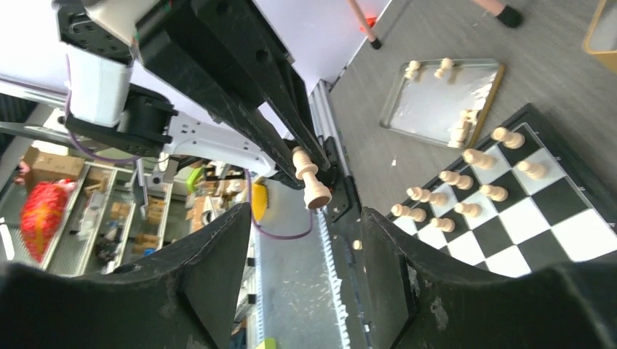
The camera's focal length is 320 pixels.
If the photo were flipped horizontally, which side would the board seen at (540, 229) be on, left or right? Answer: left
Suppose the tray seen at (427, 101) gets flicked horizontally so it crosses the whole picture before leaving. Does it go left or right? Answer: left
